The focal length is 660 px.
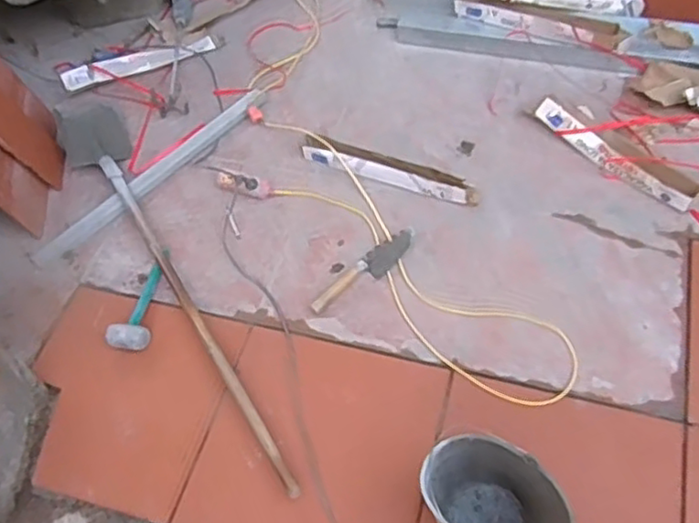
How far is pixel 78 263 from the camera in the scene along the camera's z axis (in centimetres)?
186.1

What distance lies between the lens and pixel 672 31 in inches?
82.21

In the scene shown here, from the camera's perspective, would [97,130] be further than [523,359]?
Yes

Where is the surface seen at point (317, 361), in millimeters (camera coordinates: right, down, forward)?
(-76, 242, 1594)

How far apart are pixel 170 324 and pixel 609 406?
1068mm

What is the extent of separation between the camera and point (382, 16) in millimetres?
2345

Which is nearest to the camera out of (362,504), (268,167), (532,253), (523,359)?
(362,504)

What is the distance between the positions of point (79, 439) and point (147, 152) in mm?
957

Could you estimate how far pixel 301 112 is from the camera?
2.221 meters

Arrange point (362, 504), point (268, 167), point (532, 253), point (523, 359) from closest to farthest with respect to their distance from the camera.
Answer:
point (362, 504), point (523, 359), point (532, 253), point (268, 167)

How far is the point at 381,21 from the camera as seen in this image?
232.8 cm

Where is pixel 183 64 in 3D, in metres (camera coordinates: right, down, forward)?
(-0.578, -0.686, 2.297)

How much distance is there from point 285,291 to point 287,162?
46.1cm

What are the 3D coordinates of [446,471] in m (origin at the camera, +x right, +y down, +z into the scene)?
(0.196, 0.426, 1.338)

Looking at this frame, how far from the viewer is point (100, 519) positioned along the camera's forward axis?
147.2 cm

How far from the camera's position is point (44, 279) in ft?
6.106

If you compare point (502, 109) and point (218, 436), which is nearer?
point (218, 436)

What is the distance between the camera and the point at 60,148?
2.111 metres

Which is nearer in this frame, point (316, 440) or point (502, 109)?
point (316, 440)

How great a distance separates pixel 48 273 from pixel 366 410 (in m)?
0.999

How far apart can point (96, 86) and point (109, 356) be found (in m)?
1.070

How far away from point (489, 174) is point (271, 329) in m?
0.738

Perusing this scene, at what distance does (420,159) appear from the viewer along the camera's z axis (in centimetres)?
199.8
